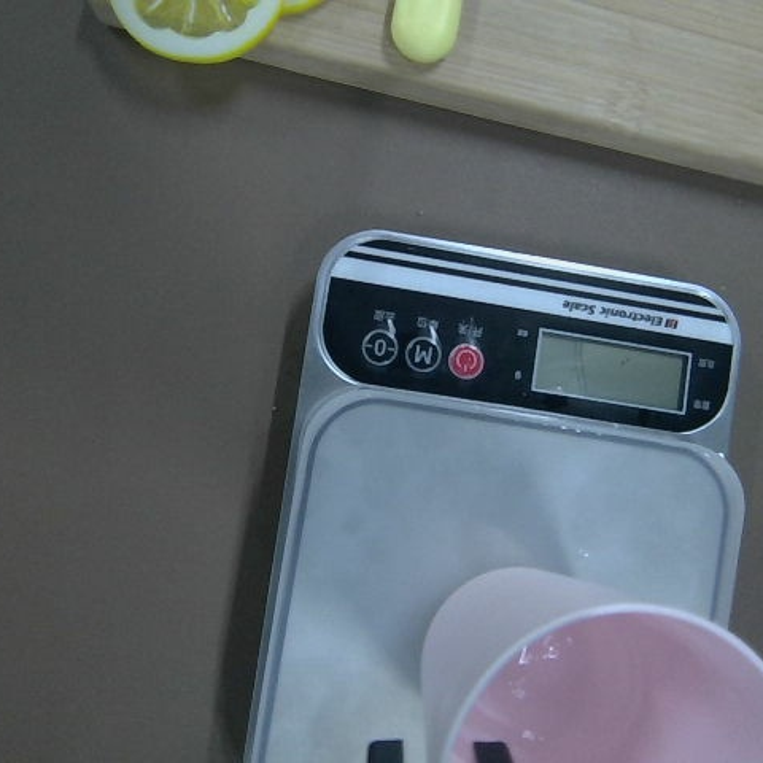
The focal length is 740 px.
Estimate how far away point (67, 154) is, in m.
0.254
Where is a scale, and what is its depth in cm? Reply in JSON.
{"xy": [506, 409], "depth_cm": 23.2}
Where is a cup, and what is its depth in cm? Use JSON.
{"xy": [704, 703], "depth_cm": 19.6}
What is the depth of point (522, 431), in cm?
23.0
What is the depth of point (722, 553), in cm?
23.6
